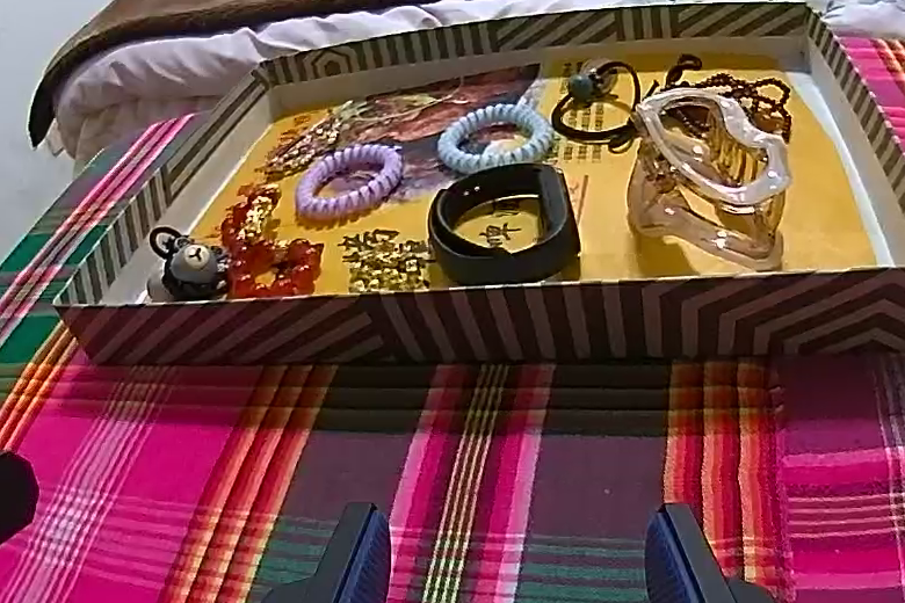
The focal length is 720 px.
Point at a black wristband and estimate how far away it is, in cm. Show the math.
Location: (462, 260)
Endpoints: (430, 241), (573, 213)
Apparent size = sqrt((573 - 430)^2 + (241 - 213)^2) = 146 px
Physical size: about 5.2 cm
Depth = focal length * physical size / apparent size = 720 * 5.2 / 146 = 25.6 cm
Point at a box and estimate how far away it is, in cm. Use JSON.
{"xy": [881, 302], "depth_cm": 18.8}
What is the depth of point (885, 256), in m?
0.234
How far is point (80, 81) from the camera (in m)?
0.734
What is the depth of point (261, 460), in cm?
22.0
